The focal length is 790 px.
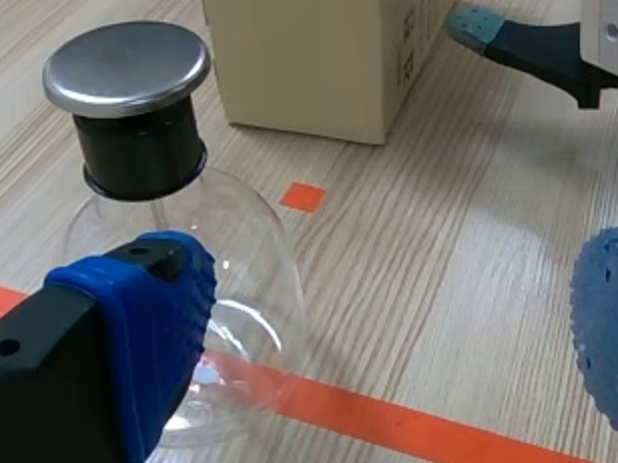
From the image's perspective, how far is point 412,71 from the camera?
462 mm

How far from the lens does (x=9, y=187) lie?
442mm

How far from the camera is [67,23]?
0.568m

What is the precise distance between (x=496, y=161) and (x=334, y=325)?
0.140m

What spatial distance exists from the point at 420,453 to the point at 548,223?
5.68 inches

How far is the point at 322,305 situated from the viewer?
0.362m

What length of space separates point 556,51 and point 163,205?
21.9cm

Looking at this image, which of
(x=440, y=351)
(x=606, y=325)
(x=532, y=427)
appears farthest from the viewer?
(x=440, y=351)

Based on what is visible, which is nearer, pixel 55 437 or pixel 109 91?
pixel 55 437

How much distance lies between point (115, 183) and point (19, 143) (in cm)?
25.3

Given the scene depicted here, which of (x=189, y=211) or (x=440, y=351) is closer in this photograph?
(x=189, y=211)

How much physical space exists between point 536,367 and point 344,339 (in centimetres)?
8.3

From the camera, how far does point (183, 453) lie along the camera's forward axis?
0.313 meters

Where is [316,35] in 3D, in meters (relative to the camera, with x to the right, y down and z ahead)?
(0.004, -0.101, 0.406)

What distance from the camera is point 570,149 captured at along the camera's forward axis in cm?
42.6

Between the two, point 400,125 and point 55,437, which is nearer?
point 55,437

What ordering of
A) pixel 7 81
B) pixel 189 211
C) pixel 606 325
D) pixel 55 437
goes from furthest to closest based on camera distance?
pixel 7 81, pixel 189 211, pixel 606 325, pixel 55 437

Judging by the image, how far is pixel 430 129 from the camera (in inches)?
17.62

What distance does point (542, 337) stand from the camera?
0.339 metres

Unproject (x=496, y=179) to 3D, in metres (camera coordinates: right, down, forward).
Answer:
(0.099, -0.027, 0.414)

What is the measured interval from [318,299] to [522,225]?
110mm

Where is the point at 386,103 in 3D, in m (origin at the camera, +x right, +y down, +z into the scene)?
(0.042, -0.069, 0.423)

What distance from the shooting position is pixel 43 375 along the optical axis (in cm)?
9.2
